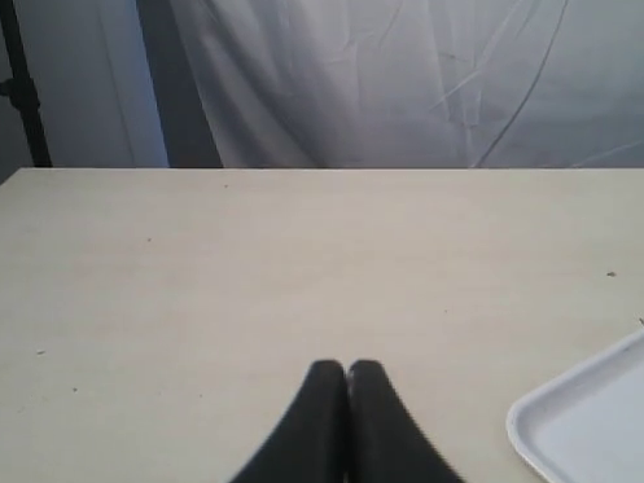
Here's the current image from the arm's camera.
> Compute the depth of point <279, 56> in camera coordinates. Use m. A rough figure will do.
0.82 m.
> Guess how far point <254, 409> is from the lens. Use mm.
413 mm.
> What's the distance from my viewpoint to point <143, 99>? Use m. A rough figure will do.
0.92 m.
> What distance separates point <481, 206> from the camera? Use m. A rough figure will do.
0.63 m.
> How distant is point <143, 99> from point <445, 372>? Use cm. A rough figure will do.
67 cm.
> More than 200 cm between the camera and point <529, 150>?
Nope.
